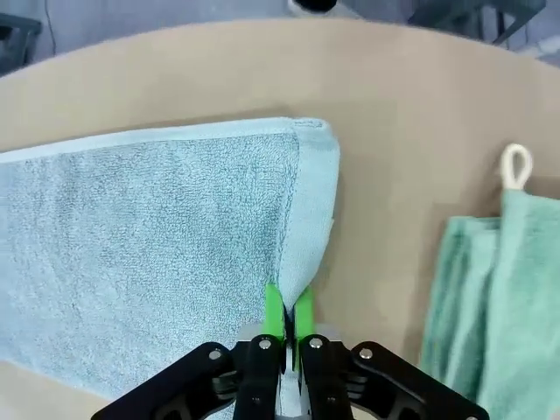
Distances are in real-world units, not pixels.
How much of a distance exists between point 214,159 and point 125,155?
5.2 cm

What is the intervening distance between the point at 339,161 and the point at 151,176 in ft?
0.311

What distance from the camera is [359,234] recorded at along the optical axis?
16.1 centimetres

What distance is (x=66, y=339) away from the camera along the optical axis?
0.184m

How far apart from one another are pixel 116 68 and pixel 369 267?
0.179 metres

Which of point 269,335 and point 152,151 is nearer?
point 269,335

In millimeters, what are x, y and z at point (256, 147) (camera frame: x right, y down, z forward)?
(-12, -33, 146)

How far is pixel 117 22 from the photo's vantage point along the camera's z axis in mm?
941

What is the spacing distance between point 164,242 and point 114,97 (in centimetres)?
8.7

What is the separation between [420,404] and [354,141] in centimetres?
11.9

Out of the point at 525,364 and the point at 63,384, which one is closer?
the point at 525,364

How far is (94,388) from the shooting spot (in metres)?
0.192

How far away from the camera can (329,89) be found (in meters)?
0.145

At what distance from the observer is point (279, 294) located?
139 millimetres

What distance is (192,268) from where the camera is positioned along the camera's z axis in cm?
16.1

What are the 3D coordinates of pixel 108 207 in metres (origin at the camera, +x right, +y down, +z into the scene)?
(-0.097, -0.006, 0.160)

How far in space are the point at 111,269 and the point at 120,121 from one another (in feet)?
0.282

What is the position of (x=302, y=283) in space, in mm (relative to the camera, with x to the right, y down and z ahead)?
(9, 30, 140)

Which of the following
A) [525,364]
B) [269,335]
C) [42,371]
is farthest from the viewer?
[42,371]

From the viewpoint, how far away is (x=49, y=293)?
0.176 meters

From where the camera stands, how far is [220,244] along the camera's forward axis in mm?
157

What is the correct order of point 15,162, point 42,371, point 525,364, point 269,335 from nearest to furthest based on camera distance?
point 269,335 → point 525,364 → point 15,162 → point 42,371
